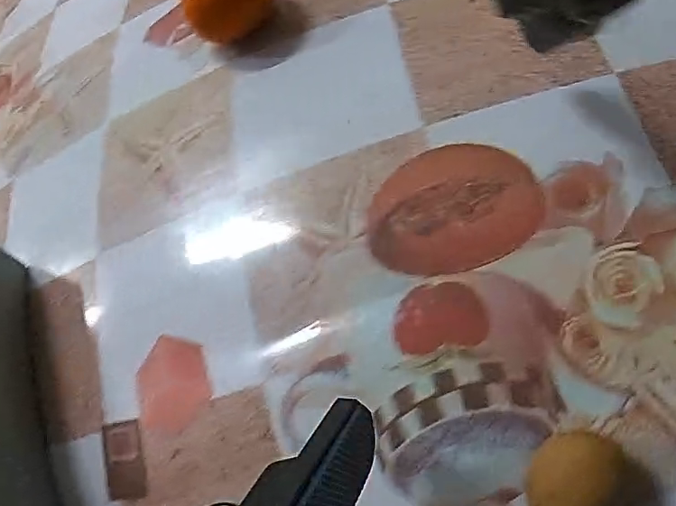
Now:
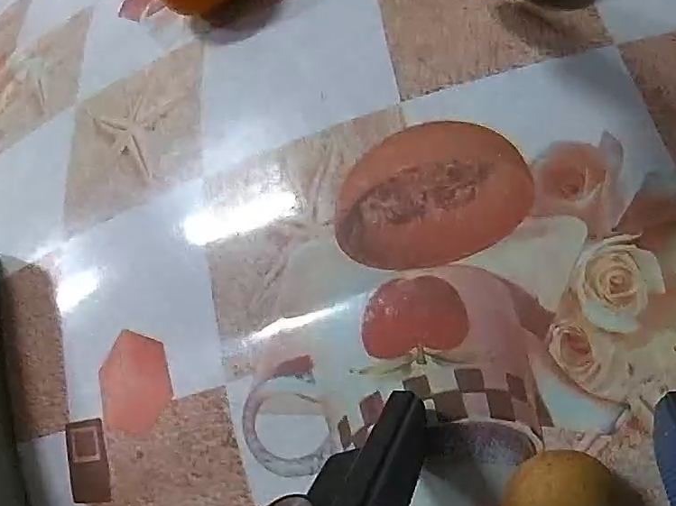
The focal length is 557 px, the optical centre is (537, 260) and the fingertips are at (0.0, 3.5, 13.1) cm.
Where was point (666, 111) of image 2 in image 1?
[661, 132]
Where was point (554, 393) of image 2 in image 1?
[568, 383]
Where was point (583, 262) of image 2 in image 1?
[591, 266]
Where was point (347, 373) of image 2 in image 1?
[380, 370]
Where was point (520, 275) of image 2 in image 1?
[535, 279]
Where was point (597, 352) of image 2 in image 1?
[605, 345]
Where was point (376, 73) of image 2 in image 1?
[399, 99]
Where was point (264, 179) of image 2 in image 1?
[298, 196]
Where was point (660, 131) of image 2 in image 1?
[656, 150]
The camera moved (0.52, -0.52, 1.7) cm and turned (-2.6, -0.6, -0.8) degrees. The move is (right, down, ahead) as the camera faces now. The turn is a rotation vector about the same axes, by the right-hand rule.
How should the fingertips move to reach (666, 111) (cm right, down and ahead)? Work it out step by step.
Match in image 1: (661, 132)
Lens distortion: small
With the camera's turn undone = (661, 132) rotated by (2.6, 0.6, 0.8) degrees = (671, 107)
Parallax in x = 671 − 666 = 5 px, too small to triangulate
Depth ≈ 15.0 cm
Right of the camera ≈ 3.6 cm
Down from the camera ≈ -4.2 cm
Offset = (right, down, depth) − fingertips = (3.6, -4.2, 15.0) − (0.0, 3.5, 13.1) = (3.6, -7.7, 1.9) cm
Between the fingers? no
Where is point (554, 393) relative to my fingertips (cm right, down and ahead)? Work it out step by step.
Match in image 1: (568, 383)
Lens distortion: small
With the camera's turn undone = (568, 383) rotated by (2.6, 0.6, 0.8) degrees = (572, 357)
Parallax in y = 357 − 393 = -36 px
Pixels from centre = 357 − 260 = 97 px
Depth = (focal length × move down − pixels from centre × move ahead) / parallax = (557 × (-0.52) − 97 × 1.7) / (-36) = (-289.64 − 164.9) / (-36) = -454.54 / (-36) = 12.6 cm
Right of the camera = (x − centre x) × depth / focal length = (554 − 537) × 12.6 / 557 = 0.4 cm
Down from the camera = (y − centre y) × depth / focal length = (393 − 260) × 12.6 / 557 = 3.0 cm
Offset = (right, down, depth) − fingertips = (0.4, 3.0, 12.6) − (0.0, 3.5, 13.1) = (0.4, -0.5, -0.5) cm
Between the fingers? yes
